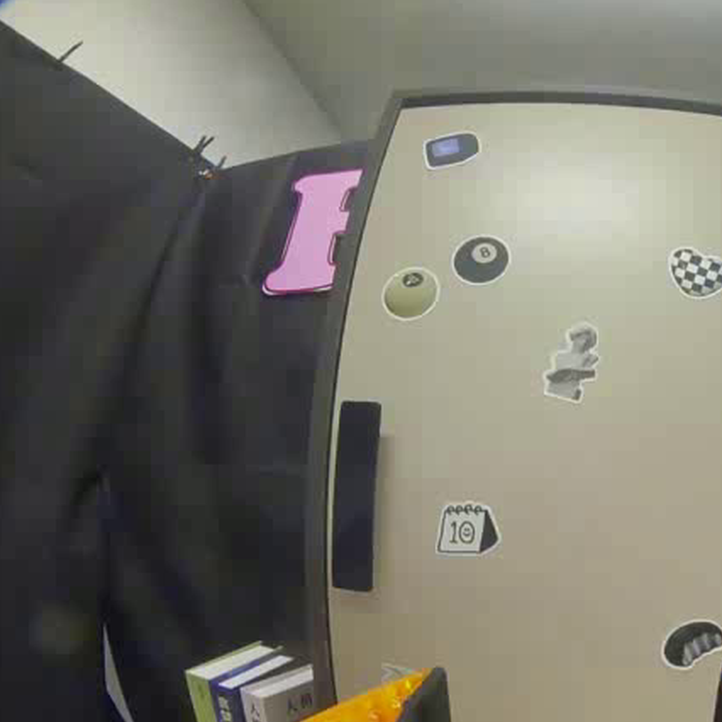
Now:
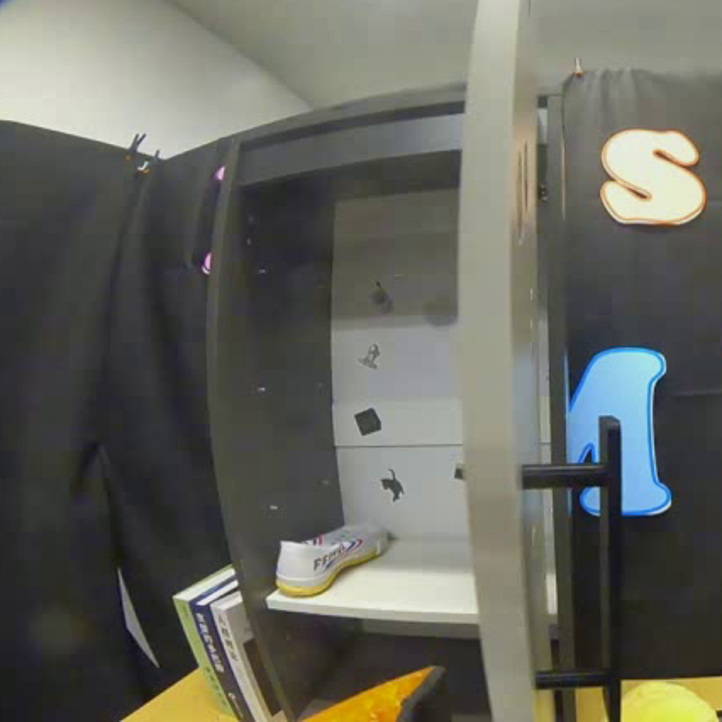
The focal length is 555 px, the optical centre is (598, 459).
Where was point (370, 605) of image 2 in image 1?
hidden
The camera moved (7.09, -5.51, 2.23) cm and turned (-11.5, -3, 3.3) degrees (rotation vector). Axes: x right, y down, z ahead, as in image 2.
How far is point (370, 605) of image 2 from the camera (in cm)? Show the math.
Match in image 1: hidden, so can't triangulate
Depth ≈ 57.7 cm
